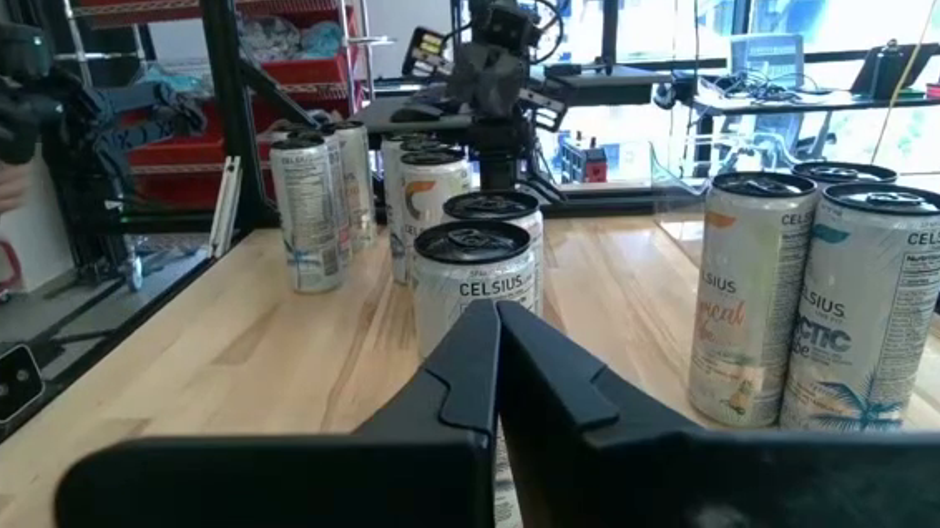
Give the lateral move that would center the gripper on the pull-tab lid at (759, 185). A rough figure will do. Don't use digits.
one hundred sixty-seven millimetres to the right
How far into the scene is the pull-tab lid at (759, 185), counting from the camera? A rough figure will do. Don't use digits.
three hundred ten millimetres
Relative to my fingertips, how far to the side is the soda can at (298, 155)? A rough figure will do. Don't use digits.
one hundred fifty-eight millimetres to the left
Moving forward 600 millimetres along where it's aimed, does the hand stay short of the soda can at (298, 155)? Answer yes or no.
no
